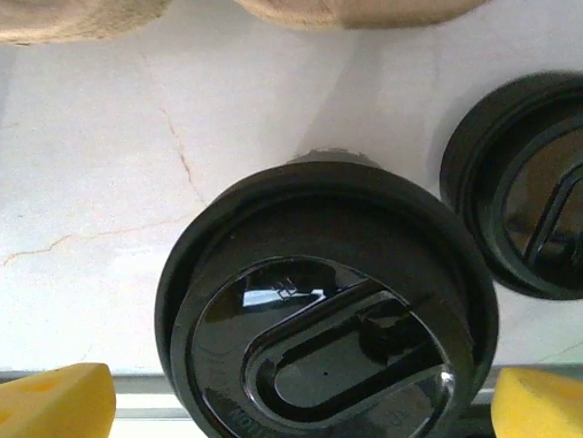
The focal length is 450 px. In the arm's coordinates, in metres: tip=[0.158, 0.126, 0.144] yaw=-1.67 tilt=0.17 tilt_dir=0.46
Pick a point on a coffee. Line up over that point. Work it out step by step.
Coffee: pixel (323, 375)
Spot straight below the gripper: (307, 363)
Offset right in the picture ≈ 0.003 m
Offset up in the picture ≈ -0.004 m
Picture right, in the arm's axes = (cos(yaw), sin(yaw)) = (cos(-1.67), sin(-1.67)) = (-0.099, -0.995)
Picture up, in the arm's axes = (-sin(yaw), cos(yaw)) = (0.995, -0.099)
Move = offset right · picture right + offset up · picture up = 0.003 · (-0.099, -0.995) + (-0.004) · (0.995, -0.099) = (-0.004, -0.003) m
Target = tip + move = (0.158, 0.126) + (-0.004, -0.003) = (0.154, 0.123) m
Length of the move = √((-0.004)² + (-0.003)²) = 0.005 m
Lined up before moving (within 0.02 m)? 0.005 < 0.02, so yes
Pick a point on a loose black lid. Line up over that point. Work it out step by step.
Loose black lid: pixel (564, 197)
Spot straight below the gripper: (307, 363)
Offset right in the picture ≈ 0.086 m
Offset up in the picture ≈ 0.020 m
Picture right, in the arm's axes = (cos(yaw), sin(yaw)) = (cos(-1.67), sin(-1.67)) = (-0.099, -0.995)
Picture up, in the arm's axes = (-sin(yaw), cos(yaw)) = (0.995, -0.099)
Move = offset right · picture right + offset up · picture up = 0.086 · (-0.099, -0.995) + 0.020 · (0.995, -0.099) = (0.011, -0.088) m
Target = tip + move = (0.158, 0.126) + (0.011, -0.088) = (0.169, 0.038) m
Length of the move = √(0.011² + (-0.088)²) = 0.089 m
Lined up before moving (within 0.02 m)? 0.089 ≥ 0.02, so no
